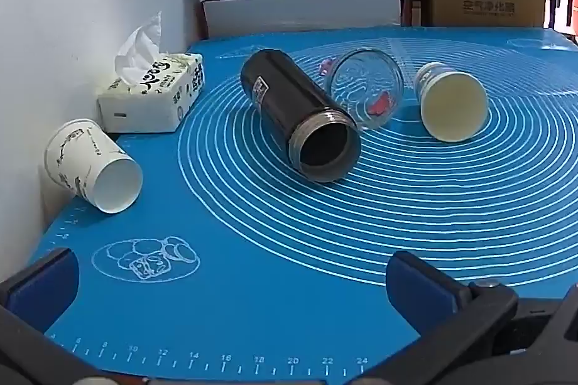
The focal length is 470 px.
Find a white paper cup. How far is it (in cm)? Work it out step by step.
Position in the image: (90, 166)
Edge pixels: (70, 192), (116, 144)
Span in pixels = √((116 - 70)² + (192 - 144)²) = 66 px
Physical span ≈ 5.5 cm
Depth = focal length × physical span / span in pixels = 470 × 5.5 / 66 = 39.2 cm
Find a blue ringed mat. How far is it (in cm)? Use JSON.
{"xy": [454, 235], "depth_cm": 30.0}
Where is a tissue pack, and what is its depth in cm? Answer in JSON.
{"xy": [154, 98], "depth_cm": 48.2}
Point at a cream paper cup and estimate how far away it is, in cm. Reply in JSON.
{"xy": [449, 101], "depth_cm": 39.5}
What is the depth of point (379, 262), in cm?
29.2
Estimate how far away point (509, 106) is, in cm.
45.4
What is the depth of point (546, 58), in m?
0.573
